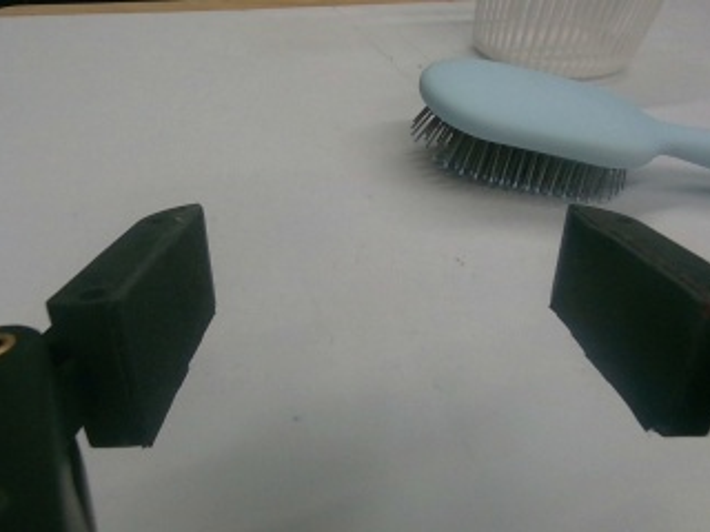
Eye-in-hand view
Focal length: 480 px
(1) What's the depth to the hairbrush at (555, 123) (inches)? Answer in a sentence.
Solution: Seen from the camera, the hairbrush at (555, 123) lies at a depth of 8.4 inches.
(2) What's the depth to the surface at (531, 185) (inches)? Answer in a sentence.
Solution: Seen from the camera, the surface at (531, 185) lies at a depth of 9.2 inches.
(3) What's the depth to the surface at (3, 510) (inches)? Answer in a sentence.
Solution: Seen from the camera, the surface at (3, 510) lies at a depth of 1.8 inches.
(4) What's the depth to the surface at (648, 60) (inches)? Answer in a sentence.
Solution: Seen from the camera, the surface at (648, 60) lies at a depth of 15.4 inches.
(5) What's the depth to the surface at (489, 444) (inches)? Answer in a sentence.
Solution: Seen from the camera, the surface at (489, 444) lies at a depth of 5.7 inches.
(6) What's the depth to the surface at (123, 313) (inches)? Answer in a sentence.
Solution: Seen from the camera, the surface at (123, 313) lies at a depth of 2.8 inches.
